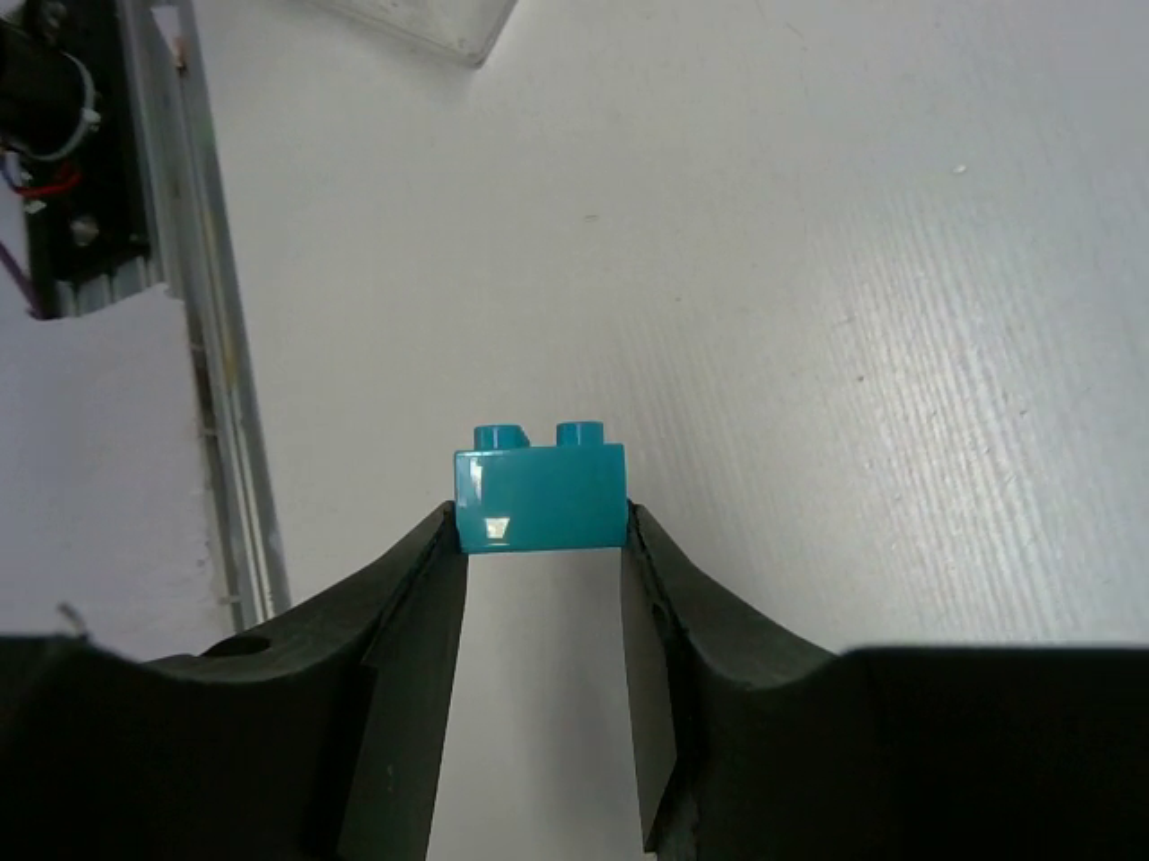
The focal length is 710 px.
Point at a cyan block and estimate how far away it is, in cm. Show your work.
Pixel: (525, 497)
Edges: (457, 490), (625, 483)
Size in the image = sqrt((625 - 457)^2 + (490 - 483)^2) = 168 px
Physical size ≈ 3.1 cm
Depth = focal length * physical size / size in the image = 710 * 3.1 / 168 = 13.1 cm
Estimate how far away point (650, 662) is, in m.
0.09
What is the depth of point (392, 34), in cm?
37.4
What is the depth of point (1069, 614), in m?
0.25
